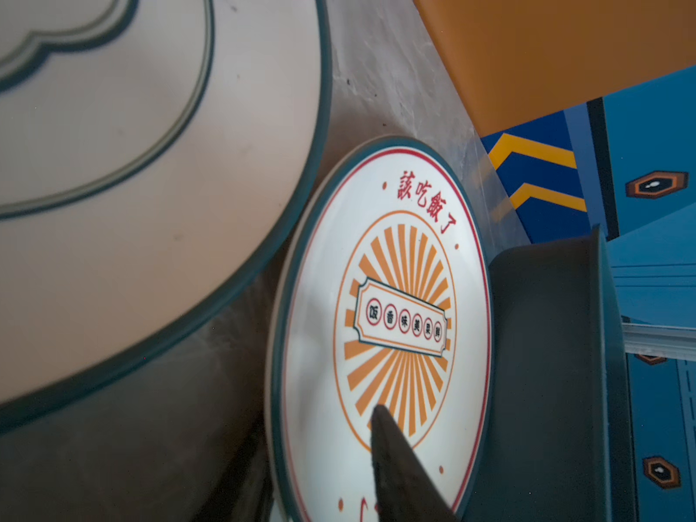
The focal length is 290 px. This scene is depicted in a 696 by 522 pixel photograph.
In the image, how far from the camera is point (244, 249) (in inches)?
2.95

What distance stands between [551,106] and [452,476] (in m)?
0.30

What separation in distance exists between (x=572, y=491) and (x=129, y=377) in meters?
0.21

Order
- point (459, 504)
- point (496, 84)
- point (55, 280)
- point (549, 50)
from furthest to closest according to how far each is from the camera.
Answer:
point (496, 84) > point (549, 50) > point (459, 504) > point (55, 280)

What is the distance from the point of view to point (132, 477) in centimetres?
6.8

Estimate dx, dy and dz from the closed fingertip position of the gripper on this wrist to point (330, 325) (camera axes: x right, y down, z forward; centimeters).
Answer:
(0.1, -2.6, 1.9)

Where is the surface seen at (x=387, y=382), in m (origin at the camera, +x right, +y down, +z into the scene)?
(0.018, 0.053, 0.140)

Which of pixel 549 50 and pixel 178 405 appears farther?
pixel 549 50

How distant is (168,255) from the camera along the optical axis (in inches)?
2.59

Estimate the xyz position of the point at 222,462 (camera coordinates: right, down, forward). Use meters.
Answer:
(-0.038, 0.056, 0.085)

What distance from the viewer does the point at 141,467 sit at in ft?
0.23

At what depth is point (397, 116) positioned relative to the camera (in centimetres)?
16.9

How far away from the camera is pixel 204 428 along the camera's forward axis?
0.08m

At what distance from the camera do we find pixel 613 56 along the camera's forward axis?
0.780 ft

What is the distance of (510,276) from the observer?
22.9cm

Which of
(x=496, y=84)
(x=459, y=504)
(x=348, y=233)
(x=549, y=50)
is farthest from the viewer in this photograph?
(x=496, y=84)

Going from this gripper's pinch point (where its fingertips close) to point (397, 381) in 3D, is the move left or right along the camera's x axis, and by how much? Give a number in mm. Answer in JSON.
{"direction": "right", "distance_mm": 32}

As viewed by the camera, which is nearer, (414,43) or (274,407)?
(274,407)

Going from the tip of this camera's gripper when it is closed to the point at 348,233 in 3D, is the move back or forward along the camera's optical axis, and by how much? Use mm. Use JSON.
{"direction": "forward", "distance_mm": 26}

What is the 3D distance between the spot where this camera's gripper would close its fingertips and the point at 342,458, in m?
0.03

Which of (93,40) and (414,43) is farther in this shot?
(414,43)

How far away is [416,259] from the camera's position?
0.542 ft

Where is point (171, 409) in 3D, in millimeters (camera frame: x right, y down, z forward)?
(-48, 37, 75)

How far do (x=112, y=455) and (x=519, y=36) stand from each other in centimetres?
33.0

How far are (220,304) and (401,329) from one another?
4.03 inches

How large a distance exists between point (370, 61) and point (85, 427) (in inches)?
6.89

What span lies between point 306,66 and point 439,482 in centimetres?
19.2
